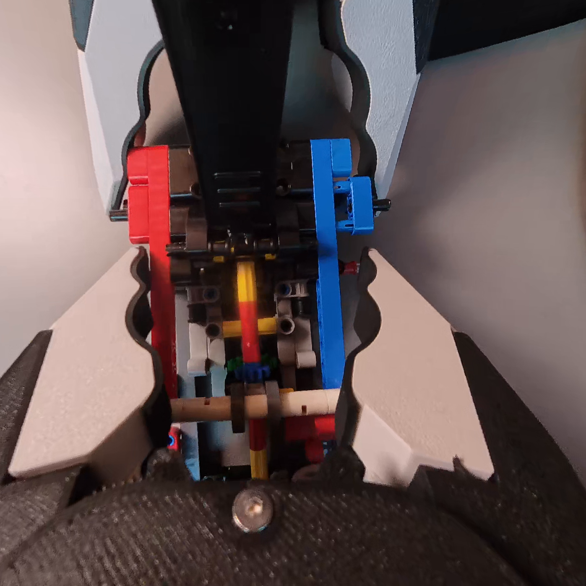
(1) Determine whether point (245, 165) is positioned at a distance of less than 20 cm from the camera. Return a boolean.
Solution: true
(2) What distance is point (328, 241) from the camera at? Use cm. Use a full sentence.
Solution: Seen from the camera, point (328, 241) lies at a depth of 13.4 cm.
(3) Does point (187, 449) or point (534, 206) sit farther from the camera? Use a full sentence.
Solution: Depth comparison of point (187, 449) and point (534, 206): the farther is point (534, 206).
(4) Guess how far point (165, 493) is from the lens. Use cm. Use a full sentence.
Solution: Along the camera's viewing axis, point (165, 493) is 5.1 cm out.
(5) how far away is point (258, 264) from the camera in this shot
Use cm. Use a full sentence.
Solution: From the lens, point (258, 264) is about 13.8 cm away.
(6) Tell me the distance from the viewpoint to point (127, 102). Use cm. Use a full sentence.
Solution: Judging by eye, point (127, 102) is 11.2 cm from the camera.
